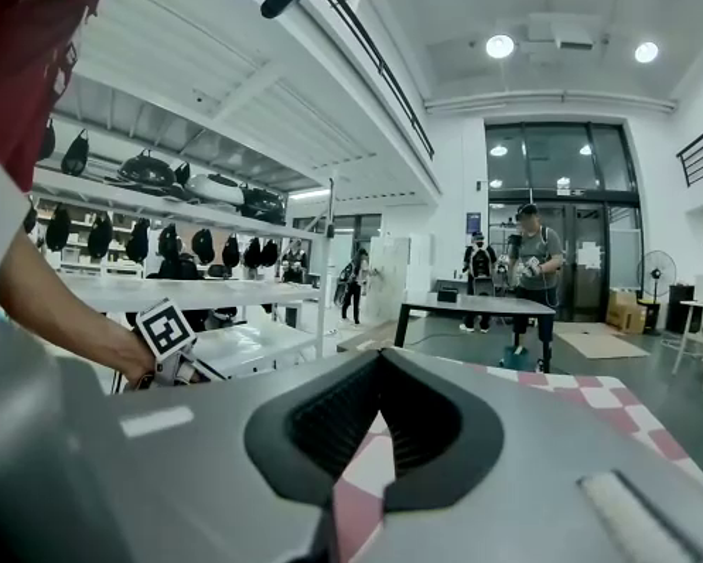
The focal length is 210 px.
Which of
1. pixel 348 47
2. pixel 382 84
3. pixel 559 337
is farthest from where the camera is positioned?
pixel 559 337

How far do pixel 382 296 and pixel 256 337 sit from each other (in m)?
3.164

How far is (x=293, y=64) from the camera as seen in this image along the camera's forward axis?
3.535ft

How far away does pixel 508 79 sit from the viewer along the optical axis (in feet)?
8.501

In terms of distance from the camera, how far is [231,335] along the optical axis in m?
1.495

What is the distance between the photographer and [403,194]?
442.6 cm

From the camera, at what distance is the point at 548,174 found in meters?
2.961

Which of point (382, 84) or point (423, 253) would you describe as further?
point (423, 253)

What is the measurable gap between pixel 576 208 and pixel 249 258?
5.475 m

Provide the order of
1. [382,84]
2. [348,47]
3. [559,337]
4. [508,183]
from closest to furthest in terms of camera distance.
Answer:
1. [348,47]
2. [382,84]
3. [559,337]
4. [508,183]

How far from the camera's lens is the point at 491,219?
3.713 metres

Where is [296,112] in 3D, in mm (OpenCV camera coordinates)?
(-702, -1888, 1983)

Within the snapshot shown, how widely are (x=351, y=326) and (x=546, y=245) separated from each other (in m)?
3.175

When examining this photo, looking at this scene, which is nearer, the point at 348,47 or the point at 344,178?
the point at 348,47

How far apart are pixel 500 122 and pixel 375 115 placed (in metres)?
4.033

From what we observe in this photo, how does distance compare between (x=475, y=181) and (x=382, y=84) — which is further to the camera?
(x=475, y=181)

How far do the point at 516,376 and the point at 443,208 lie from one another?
4340 mm

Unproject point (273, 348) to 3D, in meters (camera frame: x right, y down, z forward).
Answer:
(-0.510, 0.444, 1.392)

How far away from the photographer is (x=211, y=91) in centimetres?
154.1

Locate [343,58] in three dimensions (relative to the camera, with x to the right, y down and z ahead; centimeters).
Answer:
(-14.2, -175.2, 116.8)

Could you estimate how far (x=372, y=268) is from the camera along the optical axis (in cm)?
455.0

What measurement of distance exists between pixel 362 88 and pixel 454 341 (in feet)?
10.206

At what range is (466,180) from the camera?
3.736 meters
